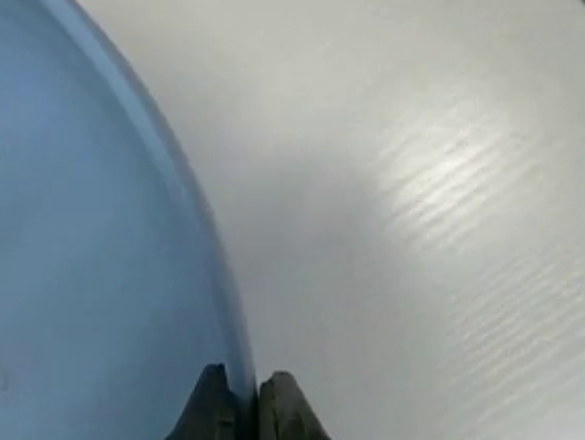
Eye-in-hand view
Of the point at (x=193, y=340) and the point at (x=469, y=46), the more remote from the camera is the point at (x=469, y=46).
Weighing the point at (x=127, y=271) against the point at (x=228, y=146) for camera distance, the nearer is the point at (x=127, y=271).
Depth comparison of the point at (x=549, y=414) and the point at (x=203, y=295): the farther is the point at (x=549, y=414).
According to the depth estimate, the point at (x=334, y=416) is 25.5 cm from the camera.
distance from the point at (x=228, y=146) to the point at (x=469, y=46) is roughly 8.1 cm
